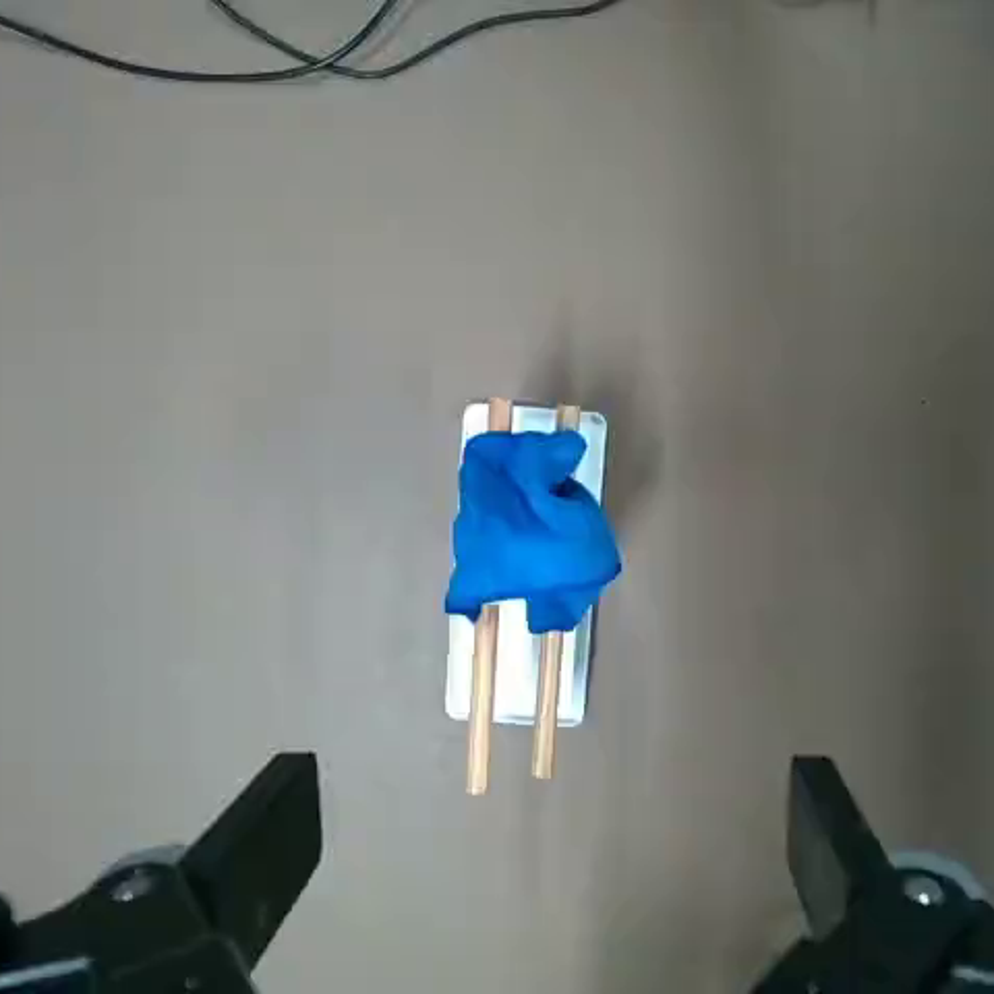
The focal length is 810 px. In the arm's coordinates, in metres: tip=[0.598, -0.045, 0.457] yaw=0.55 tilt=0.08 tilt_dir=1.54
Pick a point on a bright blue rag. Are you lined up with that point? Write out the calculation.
Bright blue rag: pixel (531, 533)
Where the gripper would land: (571, 578)
Error right in the image ≈ -0.021 m
Error up in the image ≈ 0.023 m
Image right, in the arm's axes = (cos(yaw), sin(yaw)) = (cos(0.55), sin(0.55)) = (0.853, 0.523)
Image up, in the arm's axes = (-sin(yaw), cos(yaw)) = (-0.523, 0.853)
Move = error right * image right + error up * image up = -0.021 * (0.853, 0.523) + 0.023 * (-0.523, 0.853) = (-0.030, 0.009) m
Target = tip + move = (0.598, -0.045) + (-0.030, 0.009) = (0.568, -0.036) m
Distance to move = sqrt((-0.030)^2 + 0.009^2) = 0.031 m
Lined up (within 0.02 m)? 0.031 >= 0.02, so no
